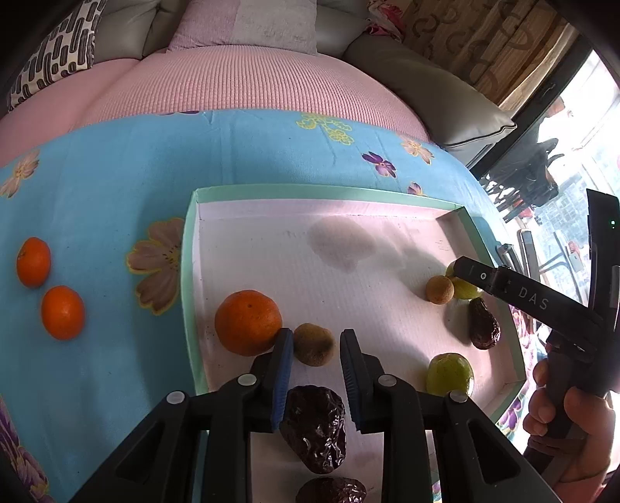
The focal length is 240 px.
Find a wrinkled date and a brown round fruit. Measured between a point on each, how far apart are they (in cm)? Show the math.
Wrinkled date: pixel (314, 425), depth: about 9.5 cm
Brown round fruit: pixel (314, 344), depth: about 12.5 cm
Difference across the image: about 3.3 cm
Depth difference = 12.5 - 9.5 = 3.0 cm
Total distance = sqrt(difference across the image^2 + depth difference^2) = sqrt(3.3^2 + 3.0^2) = 4.5 cm
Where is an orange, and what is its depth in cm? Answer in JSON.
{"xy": [248, 321], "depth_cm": 11.1}
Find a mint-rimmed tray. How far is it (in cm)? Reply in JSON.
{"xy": [188, 271], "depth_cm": 11.5}
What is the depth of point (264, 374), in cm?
8.1
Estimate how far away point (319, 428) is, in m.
0.10
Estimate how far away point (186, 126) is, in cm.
19.4
